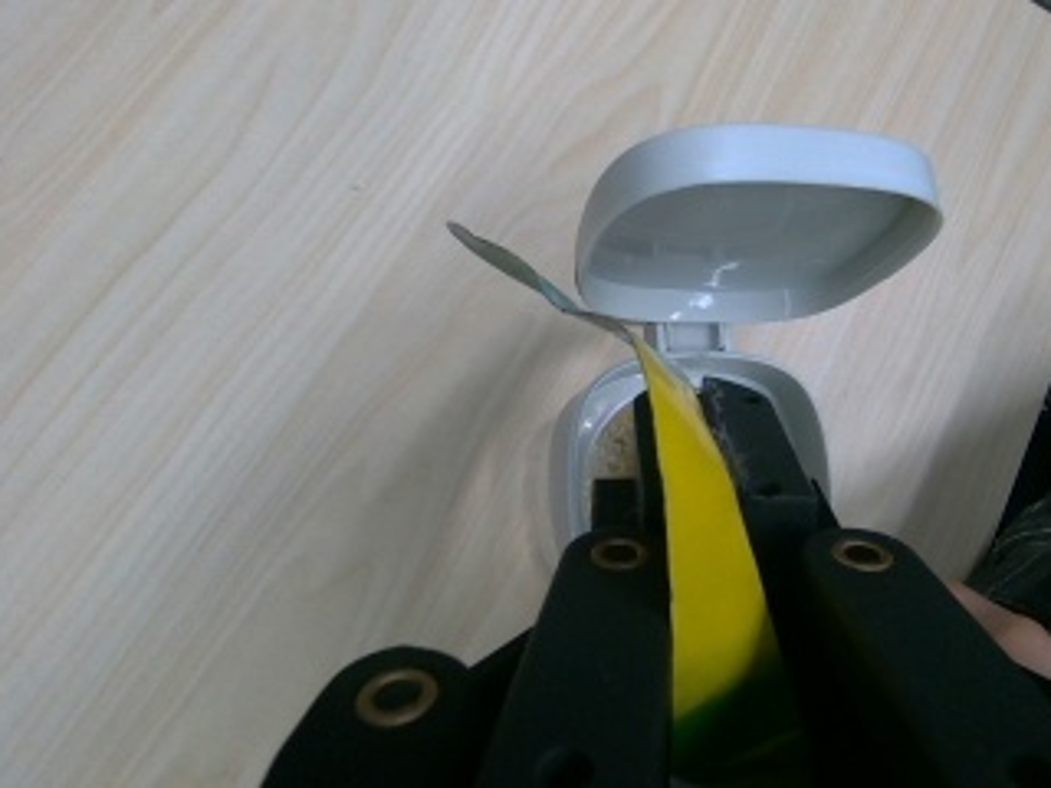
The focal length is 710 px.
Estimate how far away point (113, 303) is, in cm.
26.1
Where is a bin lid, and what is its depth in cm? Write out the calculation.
Pixel: (753, 221)
Endpoints: (582, 223), (937, 223)
Apparent size = 937 - 582 = 355 px
Real size: about 7.1 cm
Depth = focal length * real size / apparent size = 710 * 7.1 / 355 = 14.2 cm
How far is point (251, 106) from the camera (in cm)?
28.4
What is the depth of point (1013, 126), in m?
0.37
